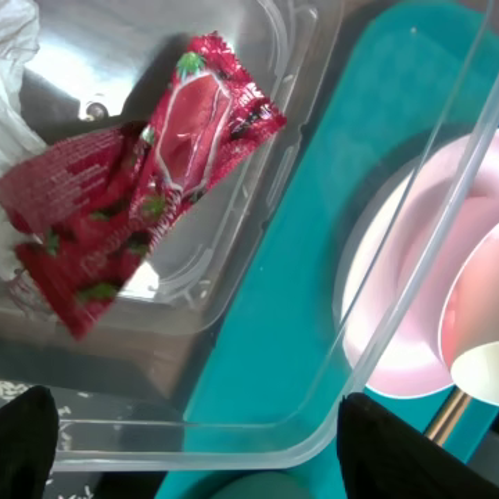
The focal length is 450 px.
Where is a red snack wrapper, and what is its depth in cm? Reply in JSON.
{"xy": [97, 196], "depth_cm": 16.2}
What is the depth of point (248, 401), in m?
0.288
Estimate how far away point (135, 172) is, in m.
0.170
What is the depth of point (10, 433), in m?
0.073
